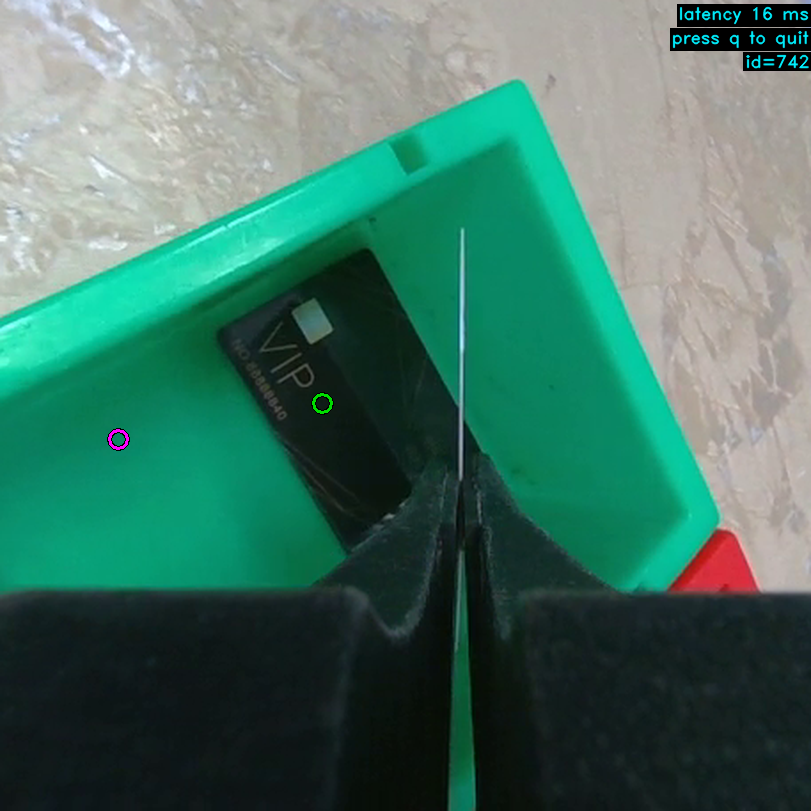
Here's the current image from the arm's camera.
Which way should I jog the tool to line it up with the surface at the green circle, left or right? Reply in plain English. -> To bring the tool in line with the surface at the green circle, nudge it left.
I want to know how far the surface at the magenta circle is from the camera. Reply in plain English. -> The surface at the magenta circle has a depth from the camera of 6.8 in.
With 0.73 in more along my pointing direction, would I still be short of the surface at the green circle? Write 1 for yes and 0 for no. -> 1
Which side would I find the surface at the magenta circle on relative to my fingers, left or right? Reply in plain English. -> Measured against the claw, the surface at the magenta circle lies left.
